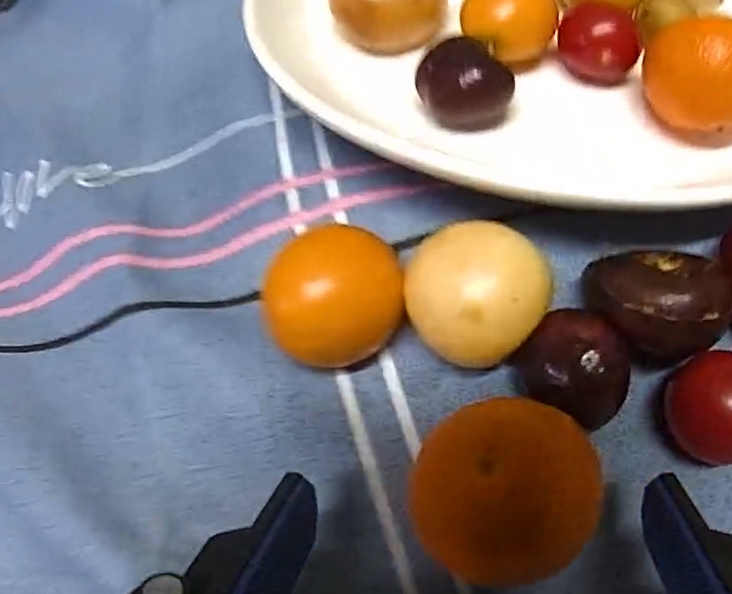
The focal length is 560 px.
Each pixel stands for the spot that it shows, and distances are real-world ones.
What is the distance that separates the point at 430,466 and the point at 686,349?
0.070 metres

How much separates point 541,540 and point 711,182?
0.124 metres

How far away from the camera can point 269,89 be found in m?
0.211

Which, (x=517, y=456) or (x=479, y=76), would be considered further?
(x=479, y=76)

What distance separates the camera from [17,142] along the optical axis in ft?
0.762

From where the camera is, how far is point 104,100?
9.14 inches

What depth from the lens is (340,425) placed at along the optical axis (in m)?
0.150

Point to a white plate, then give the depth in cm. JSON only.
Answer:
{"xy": [568, 167], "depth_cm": 16.7}

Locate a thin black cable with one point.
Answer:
(24, 347)

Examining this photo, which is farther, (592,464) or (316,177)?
(316,177)

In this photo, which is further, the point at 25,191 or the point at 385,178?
the point at 25,191

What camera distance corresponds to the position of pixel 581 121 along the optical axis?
0.176 metres

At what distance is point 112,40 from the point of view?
256 mm

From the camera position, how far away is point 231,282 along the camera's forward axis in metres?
0.174

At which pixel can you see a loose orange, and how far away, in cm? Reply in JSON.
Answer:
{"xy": [504, 489], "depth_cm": 10.7}

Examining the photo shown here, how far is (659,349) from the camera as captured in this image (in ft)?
0.406

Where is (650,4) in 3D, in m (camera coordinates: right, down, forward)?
(0.103, -0.117, 0.174)

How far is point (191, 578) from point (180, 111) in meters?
0.190

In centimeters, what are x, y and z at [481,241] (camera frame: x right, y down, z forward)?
(2.7, -1.3, 13.0)

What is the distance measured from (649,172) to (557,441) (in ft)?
0.336
